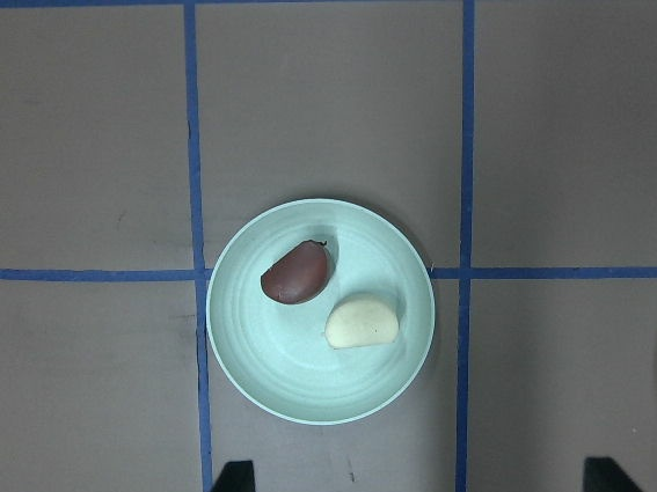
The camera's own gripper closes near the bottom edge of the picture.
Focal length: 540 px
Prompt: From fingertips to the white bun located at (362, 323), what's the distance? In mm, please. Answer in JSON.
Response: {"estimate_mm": 292}

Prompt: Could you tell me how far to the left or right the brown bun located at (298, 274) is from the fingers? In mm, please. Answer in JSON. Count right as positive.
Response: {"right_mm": -76}

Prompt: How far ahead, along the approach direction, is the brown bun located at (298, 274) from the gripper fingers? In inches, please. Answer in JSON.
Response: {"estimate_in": 11.5}

